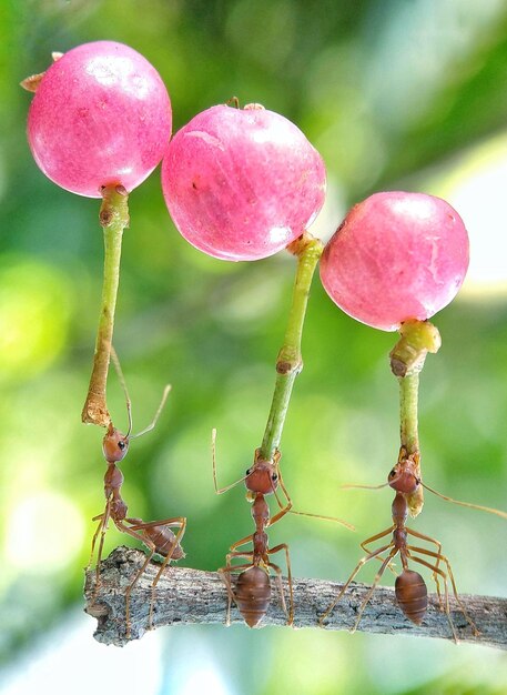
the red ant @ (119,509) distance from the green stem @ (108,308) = 0.5 inches
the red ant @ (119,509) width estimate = 0.2 inches
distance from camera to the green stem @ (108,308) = 2.5 inches
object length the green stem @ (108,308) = 0.4 inches
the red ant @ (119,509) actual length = 0.6 inches
